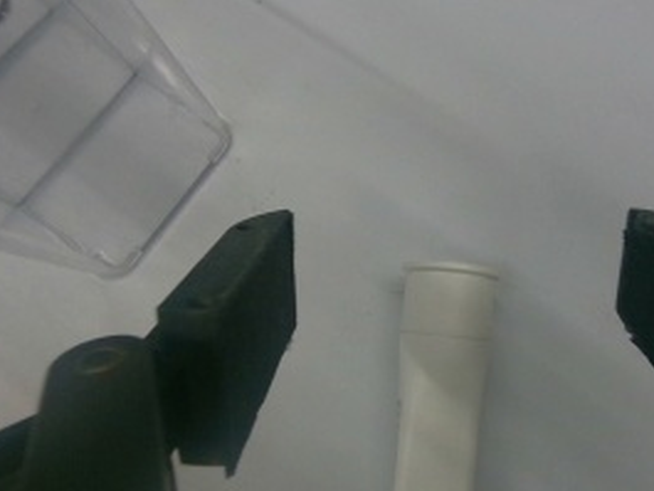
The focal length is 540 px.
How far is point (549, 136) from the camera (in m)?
0.174
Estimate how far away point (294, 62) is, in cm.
18.3
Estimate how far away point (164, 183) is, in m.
0.170
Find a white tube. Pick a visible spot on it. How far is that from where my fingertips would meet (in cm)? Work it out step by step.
Where the fingertips would meet: at (450, 245), depth ≈ 11.2 cm
White tube: at (447, 302), depth ≈ 14.6 cm
Ahead = object depth - fingertip depth = 14.6 - 11.2 = 3.4 cm
Right of the fingertips ≈ 0.2 cm
Down from the fingertips ≈ 1.7 cm
Straight-line distance = √(ahead² + right² + down²) = √(3.4² + 0.2² + 1.7²) = 3.8 cm
